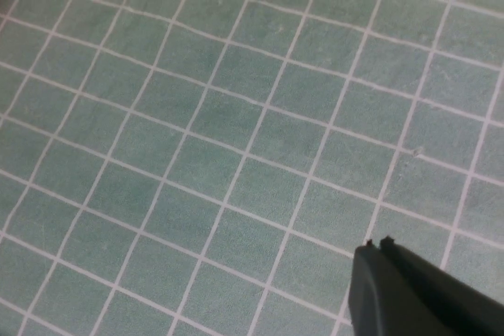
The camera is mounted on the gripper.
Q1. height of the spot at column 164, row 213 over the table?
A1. Roughly 0 millimeters

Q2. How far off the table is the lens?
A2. Roughly 290 millimeters

